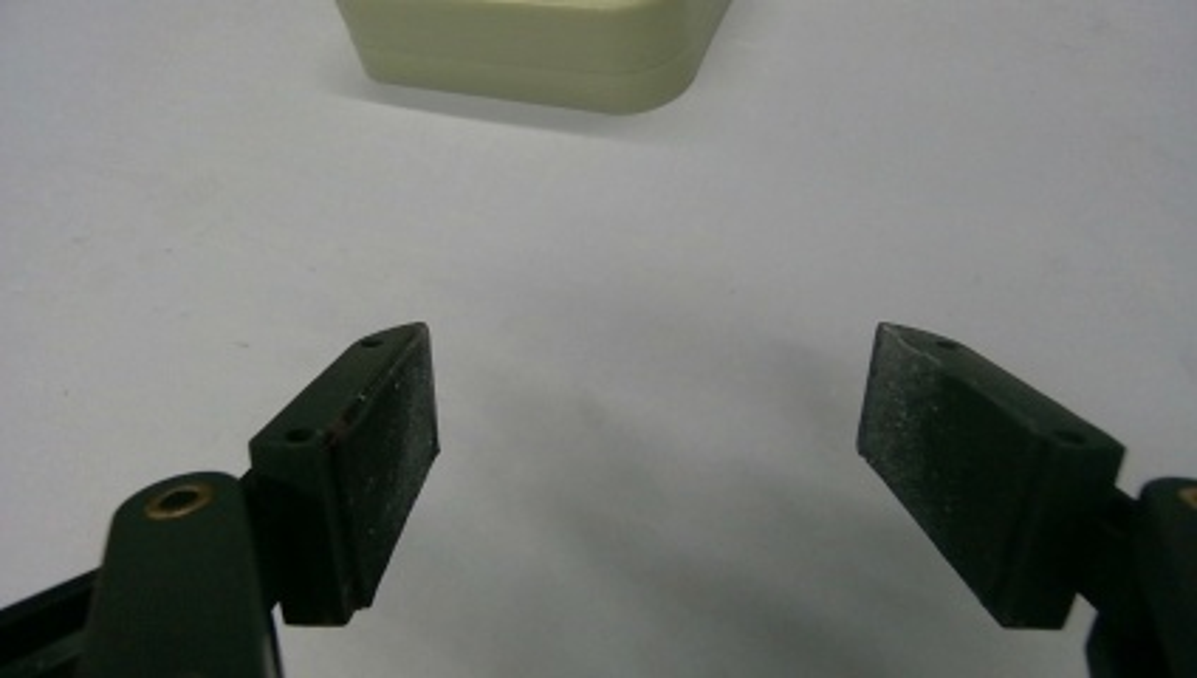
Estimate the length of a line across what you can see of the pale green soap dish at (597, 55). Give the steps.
Real size ≈ 11.3 cm
Edge pixels: (362, 56), (701, 56)
Size in pixels = 701 - 362 = 339 px
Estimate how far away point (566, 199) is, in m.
0.17
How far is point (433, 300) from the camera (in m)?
0.16
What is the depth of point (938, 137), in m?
0.16
